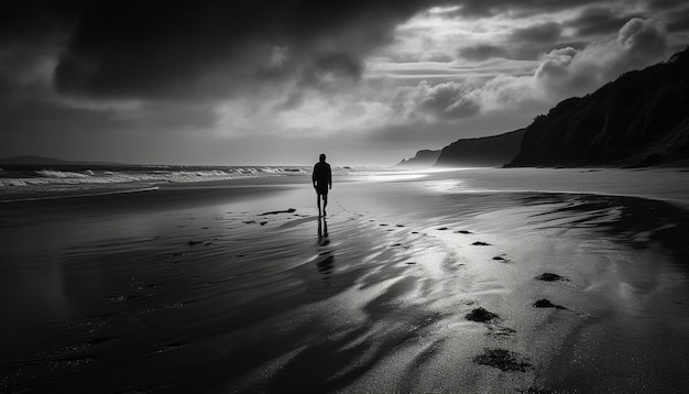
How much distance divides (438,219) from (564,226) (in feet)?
10.4

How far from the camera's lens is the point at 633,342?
9.21ft

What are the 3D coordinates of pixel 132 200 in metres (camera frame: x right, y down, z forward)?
(-11.34, 0.21, 19.20)

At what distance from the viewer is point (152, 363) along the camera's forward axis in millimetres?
2922

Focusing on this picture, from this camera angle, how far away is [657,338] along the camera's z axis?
286cm

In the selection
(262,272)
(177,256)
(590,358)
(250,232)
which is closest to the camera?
(590,358)

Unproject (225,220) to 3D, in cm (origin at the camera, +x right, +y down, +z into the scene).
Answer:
(-396, 79, 1191)

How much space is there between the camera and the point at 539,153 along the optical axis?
6900 centimetres

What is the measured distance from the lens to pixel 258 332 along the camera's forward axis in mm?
3426

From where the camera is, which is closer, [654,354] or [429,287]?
[654,354]

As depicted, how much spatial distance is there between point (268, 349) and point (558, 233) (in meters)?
6.83

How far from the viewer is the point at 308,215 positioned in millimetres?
13148

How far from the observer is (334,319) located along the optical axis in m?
3.68

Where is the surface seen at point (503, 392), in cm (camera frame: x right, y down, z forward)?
(101, 124, 227)

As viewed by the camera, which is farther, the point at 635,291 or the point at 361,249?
the point at 361,249

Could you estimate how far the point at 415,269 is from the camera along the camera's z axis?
551 cm

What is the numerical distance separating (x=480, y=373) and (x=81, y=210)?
17.7m

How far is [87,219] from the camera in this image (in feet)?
42.0

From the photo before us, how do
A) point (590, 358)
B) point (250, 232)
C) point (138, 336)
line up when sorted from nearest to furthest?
point (590, 358) → point (138, 336) → point (250, 232)

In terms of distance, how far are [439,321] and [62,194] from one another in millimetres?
28176

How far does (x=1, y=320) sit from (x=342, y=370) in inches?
159

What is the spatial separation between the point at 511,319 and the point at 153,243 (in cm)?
783

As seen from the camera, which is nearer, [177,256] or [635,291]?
[635,291]
